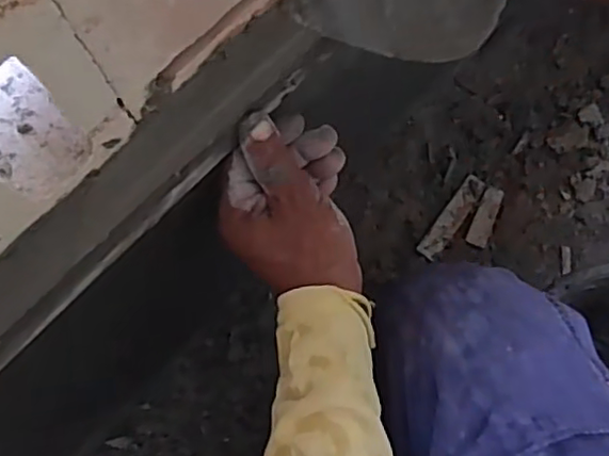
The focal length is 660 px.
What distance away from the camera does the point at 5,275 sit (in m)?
0.346

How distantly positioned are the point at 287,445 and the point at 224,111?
0.189 meters

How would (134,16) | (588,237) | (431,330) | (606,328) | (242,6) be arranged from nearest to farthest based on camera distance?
(134,16), (242,6), (431,330), (606,328), (588,237)

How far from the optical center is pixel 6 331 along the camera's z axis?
34.6cm

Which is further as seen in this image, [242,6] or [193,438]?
[193,438]

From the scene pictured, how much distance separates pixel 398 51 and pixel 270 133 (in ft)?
0.292

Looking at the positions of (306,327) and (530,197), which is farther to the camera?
(530,197)

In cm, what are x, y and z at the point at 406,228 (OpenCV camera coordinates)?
(12.0, 0.1, 75.8)

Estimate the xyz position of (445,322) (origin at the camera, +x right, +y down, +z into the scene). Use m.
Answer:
(0.093, 0.062, 0.430)

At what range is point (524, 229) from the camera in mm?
764

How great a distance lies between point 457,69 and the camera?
31.29 inches

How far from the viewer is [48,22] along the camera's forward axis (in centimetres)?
25.4

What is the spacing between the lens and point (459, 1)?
36.9 cm

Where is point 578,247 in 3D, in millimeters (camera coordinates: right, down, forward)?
(325, 23, 761)

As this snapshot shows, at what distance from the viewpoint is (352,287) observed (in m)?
0.390

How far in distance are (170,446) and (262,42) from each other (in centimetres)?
49.0

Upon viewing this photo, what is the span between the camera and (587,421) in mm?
411

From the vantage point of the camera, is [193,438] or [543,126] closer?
[193,438]

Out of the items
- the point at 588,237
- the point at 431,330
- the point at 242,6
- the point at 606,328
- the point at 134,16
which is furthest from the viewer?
the point at 588,237

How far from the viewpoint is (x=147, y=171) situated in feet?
1.191

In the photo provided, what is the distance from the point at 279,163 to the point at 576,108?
0.538 m

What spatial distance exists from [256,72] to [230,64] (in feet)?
0.050

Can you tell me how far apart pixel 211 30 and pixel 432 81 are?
493 mm
